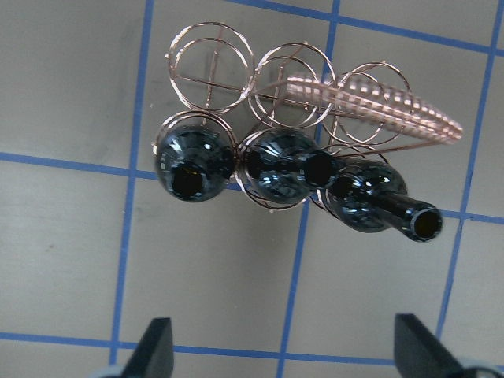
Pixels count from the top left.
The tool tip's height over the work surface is 34.4 cm.
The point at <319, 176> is 23.8 cm above the work surface.
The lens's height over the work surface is 49.2 cm.
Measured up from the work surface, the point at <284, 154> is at 18.0 cm.
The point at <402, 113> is 31.7 cm above the work surface.
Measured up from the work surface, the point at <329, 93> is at 30.5 cm.
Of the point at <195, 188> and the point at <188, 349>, the point at <188, 349> is lower.
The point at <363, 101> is 31.5 cm above the work surface.
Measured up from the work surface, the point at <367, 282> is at 0.0 cm.
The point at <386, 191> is 19.7 cm above the work surface.
